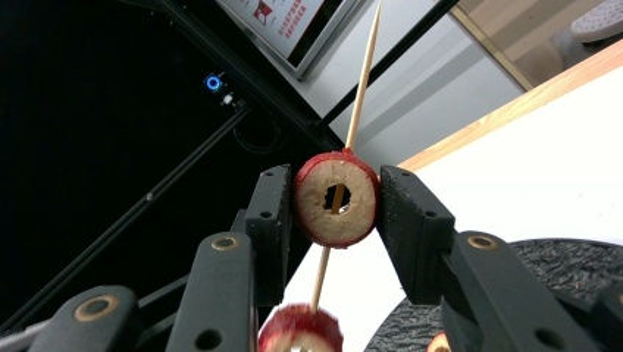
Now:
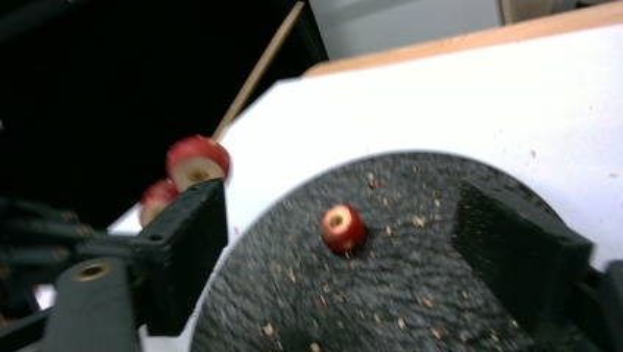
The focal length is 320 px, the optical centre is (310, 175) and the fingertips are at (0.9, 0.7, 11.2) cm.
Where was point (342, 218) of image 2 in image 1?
[447, 349]
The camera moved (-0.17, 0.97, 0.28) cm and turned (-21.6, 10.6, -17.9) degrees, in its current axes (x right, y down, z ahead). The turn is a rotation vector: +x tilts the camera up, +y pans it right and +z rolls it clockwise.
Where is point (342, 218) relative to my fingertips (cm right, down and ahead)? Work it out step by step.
In image 1: (447, 349)
Lens distortion: small, but the shift is too small to rely on once the turn is undone
Depth by eye ~ 20.8 cm
Right of the camera = (x - centre x) * depth / focal length = (342 - 310) * 20.8 / 320 = 2.1 cm
Down from the camera = (y - centre y) * depth / focal length = (218 - 175) * 20.8 / 320 = 2.8 cm
From the fingertips = (right, down, depth) - fingertips = (2.1, 2.8, 20.8) - (0.9, 0.7, 11.2) = (1.2, 2.1, 9.6) cm
If I closed now, would that point be between the fingertips? no
